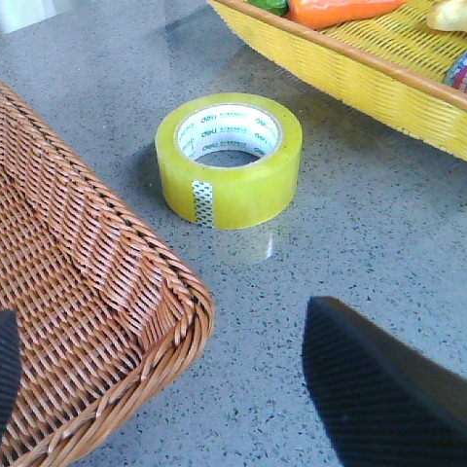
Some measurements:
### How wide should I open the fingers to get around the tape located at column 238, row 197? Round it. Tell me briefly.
Roughly 0.10 meters.

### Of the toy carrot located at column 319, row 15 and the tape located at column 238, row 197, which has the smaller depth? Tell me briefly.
The tape is the nearer one.

